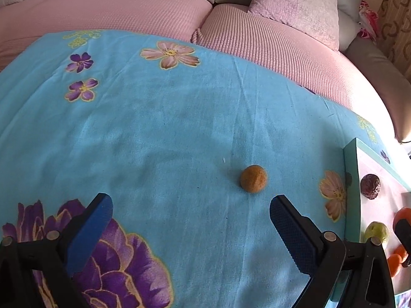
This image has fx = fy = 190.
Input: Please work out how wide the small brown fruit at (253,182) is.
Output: My estimate is 2.6 centimetres.
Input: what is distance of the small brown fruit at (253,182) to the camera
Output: Looks like 15.8 centimetres.
